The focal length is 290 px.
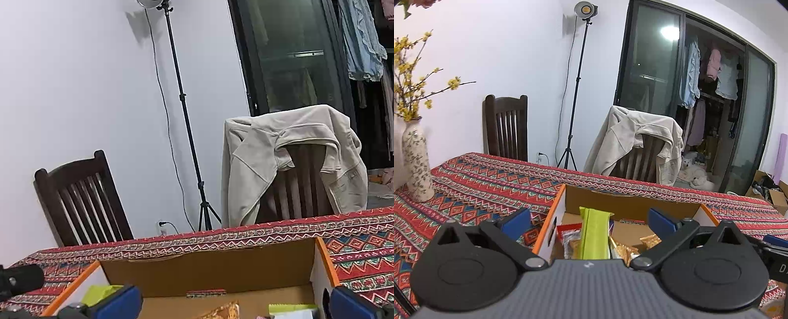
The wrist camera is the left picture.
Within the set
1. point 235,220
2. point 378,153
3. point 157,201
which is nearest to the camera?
point 235,220

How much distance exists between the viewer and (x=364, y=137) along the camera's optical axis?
2.875m

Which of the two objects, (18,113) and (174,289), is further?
(18,113)

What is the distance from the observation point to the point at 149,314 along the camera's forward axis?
365 mm

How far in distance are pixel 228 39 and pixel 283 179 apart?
3.799 feet

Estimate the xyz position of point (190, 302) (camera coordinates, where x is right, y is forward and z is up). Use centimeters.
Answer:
(-1.3, 37.4, -19.9)

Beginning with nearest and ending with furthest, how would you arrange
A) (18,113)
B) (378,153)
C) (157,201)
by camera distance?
(18,113) → (157,201) → (378,153)

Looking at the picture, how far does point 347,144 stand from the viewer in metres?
1.001

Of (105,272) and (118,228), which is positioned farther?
(118,228)

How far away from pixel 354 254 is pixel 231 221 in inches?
30.22

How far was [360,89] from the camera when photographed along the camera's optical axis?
2685 mm

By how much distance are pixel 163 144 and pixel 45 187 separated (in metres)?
1.021

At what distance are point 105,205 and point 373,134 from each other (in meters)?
2.889

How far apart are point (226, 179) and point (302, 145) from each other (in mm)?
335

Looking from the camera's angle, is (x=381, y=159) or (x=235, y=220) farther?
(x=381, y=159)

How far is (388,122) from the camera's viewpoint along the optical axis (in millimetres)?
2597

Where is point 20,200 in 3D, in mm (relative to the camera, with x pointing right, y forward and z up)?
(-559, 792, -98)

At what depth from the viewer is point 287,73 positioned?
192.7cm

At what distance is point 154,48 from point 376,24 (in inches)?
80.41

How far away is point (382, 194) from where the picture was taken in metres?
2.511

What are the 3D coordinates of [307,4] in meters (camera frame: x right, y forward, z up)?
(0.733, 1.793, 1.166)

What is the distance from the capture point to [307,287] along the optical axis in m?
0.339

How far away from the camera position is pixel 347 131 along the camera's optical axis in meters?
1.004
